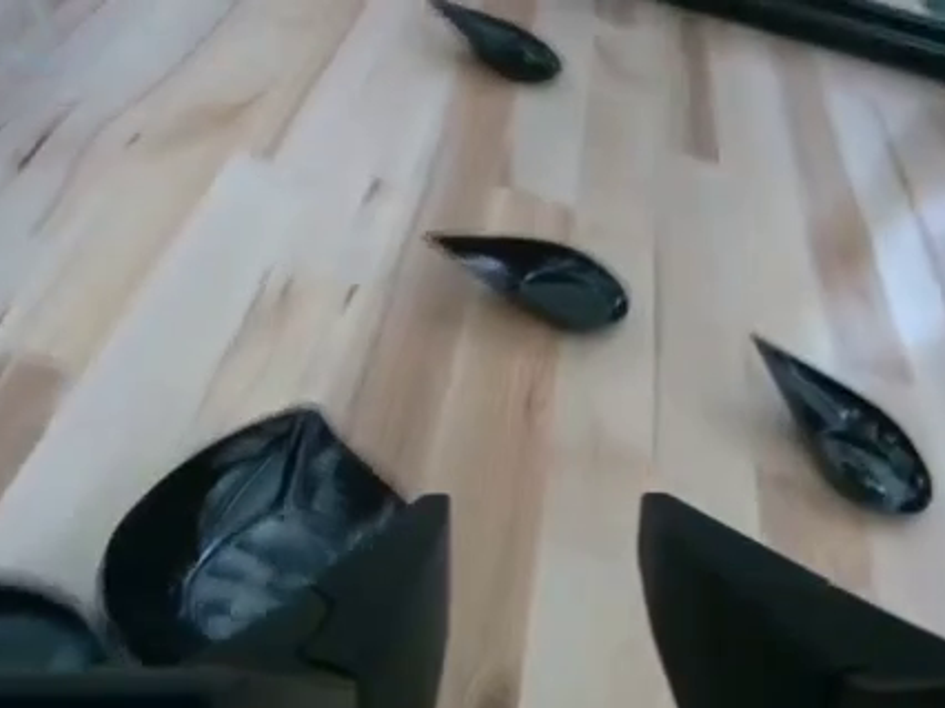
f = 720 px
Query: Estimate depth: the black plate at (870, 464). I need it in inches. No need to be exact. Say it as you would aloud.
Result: twelve inches
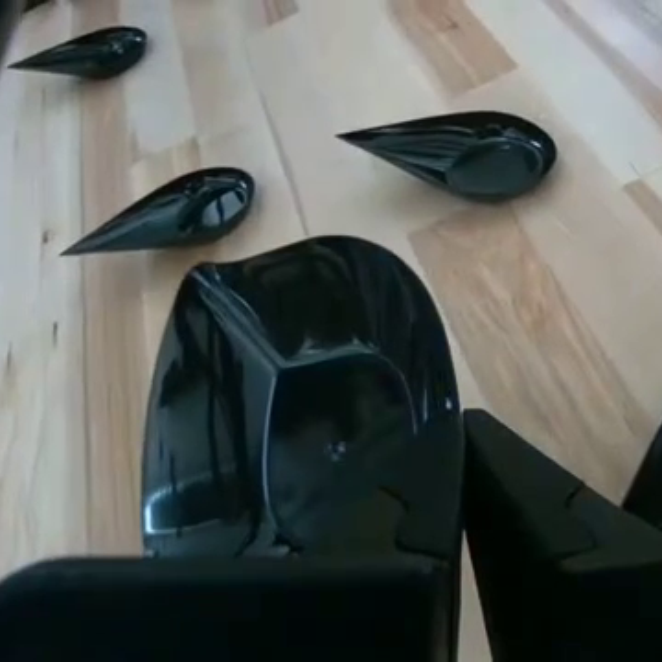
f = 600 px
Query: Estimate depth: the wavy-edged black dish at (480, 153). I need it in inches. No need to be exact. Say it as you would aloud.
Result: eleven inches
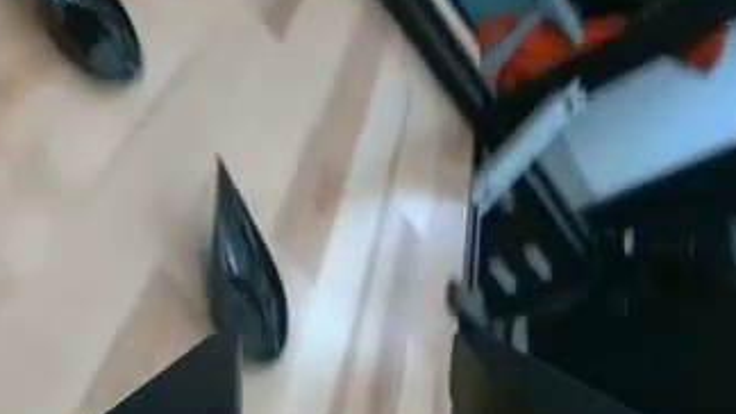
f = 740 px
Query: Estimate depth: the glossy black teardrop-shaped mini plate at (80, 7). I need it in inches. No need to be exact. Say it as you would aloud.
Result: thirteen inches
